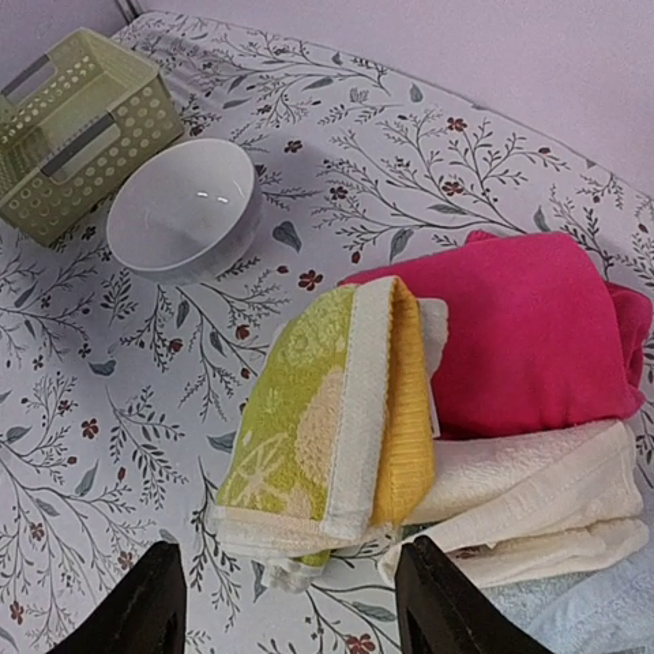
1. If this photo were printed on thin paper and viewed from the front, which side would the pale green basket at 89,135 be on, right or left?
Left.
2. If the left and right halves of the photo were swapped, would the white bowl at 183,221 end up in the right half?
Yes.
